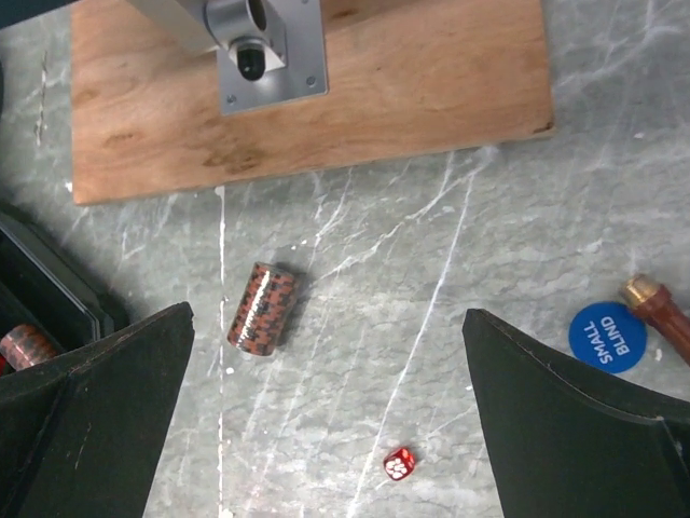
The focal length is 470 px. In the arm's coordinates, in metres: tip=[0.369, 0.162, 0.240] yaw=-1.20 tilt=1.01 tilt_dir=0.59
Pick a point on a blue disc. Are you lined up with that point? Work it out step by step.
Blue disc: at (606, 329)
Going straight down, the gripper lands at: (431, 310)
Error right in the picture ~ 0.121 m
Error up in the picture ~ -0.013 m
Picture right, in the arm's axes = (cos(yaw), sin(yaw)) = (cos(-1.20), sin(-1.20)) = (0.362, -0.932)
Picture up, in the arm's axes = (-sin(yaw), cos(yaw)) = (0.932, 0.362)
Move = error right * picture right + error up * picture up = 0.121 * (0.362, -0.932) + (-0.013) * (0.932, 0.362) = (0.032, -0.117) m
Goal = tip + move = (0.369, 0.162) + (0.032, -0.117) = (0.401, 0.045) m
Length of the move = sqrt(0.032**2 + (-0.117)**2) = 0.121 m
Lined up (within 0.02 m)? 0.121 >= 0.02, so no
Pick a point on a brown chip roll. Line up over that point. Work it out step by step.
Brown chip roll: at (270, 296)
Going straight down, the gripper lands at: (431, 310)
Error right in the picture ~ -0.118 m
Error up in the picture ~ 0.011 m
Picture right, in the arm's axes = (cos(yaw), sin(yaw)) = (cos(-1.20), sin(-1.20)) = (0.362, -0.932)
Picture up, in the arm's axes = (-sin(yaw), cos(yaw)) = (0.932, 0.362)
Move = error right * picture right + error up * picture up = -0.118 * (0.362, -0.932) + 0.011 * (0.932, 0.362) = (-0.032, 0.114) m
Goal = tip + move = (0.369, 0.162) + (-0.032, 0.114) = (0.337, 0.276) m
Length of the move = sqrt((-0.032)**2 + 0.114**2) = 0.118 m
Lined up to begin with (within 0.02 m)? 0.118 >= 0.02, so no
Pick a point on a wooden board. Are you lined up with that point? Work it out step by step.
Wooden board: at (441, 86)
Going straight down, the gripper lands at: (431, 310)
Error right in the picture ~ 0.013 m
Error up in the picture ~ 0.172 m
Picture right, in the arm's axes = (cos(yaw), sin(yaw)) = (cos(-1.20), sin(-1.20)) = (0.362, -0.932)
Picture up, in the arm's axes = (-sin(yaw), cos(yaw)) = (0.932, 0.362)
Move = error right * picture right + error up * picture up = 0.013 * (0.362, -0.932) + 0.172 * (0.932, 0.362) = (0.165, 0.050) m
Goal = tip + move = (0.369, 0.162) + (0.165, 0.050) = (0.534, 0.212) m
Length of the move = sqrt(0.165**2 + 0.050**2) = 0.172 m
Lined up (within 0.02 m)? 0.172 >= 0.02, so no
